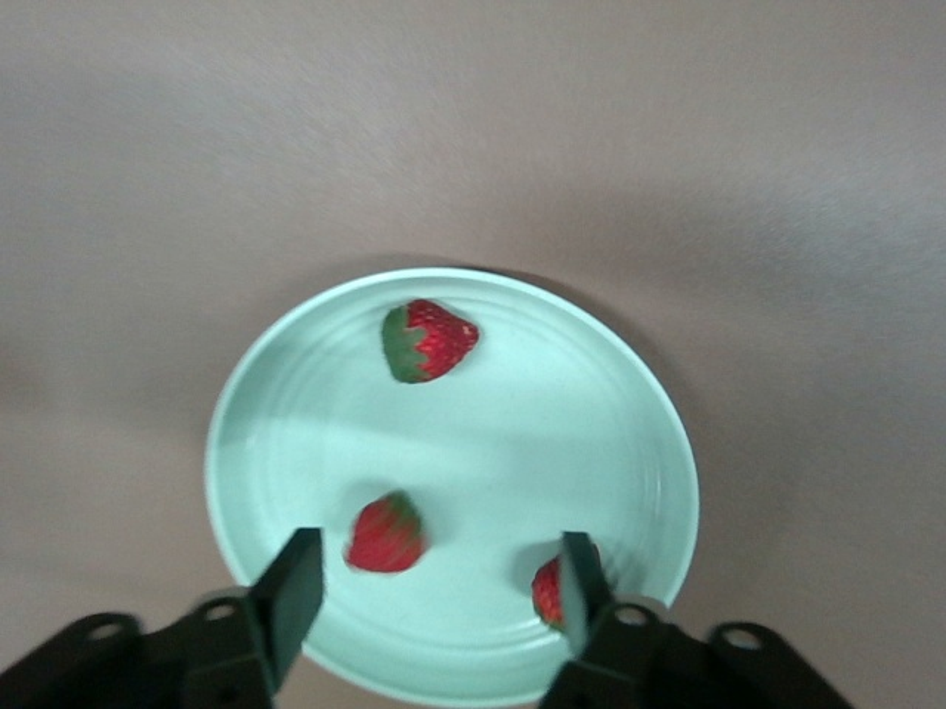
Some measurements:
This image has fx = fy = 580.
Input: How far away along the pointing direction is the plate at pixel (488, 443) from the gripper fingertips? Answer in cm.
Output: about 8.3 cm
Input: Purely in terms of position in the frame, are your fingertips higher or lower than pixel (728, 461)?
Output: lower
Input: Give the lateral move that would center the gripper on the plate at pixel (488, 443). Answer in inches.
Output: 0.6 in to the right
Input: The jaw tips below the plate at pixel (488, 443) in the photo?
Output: yes
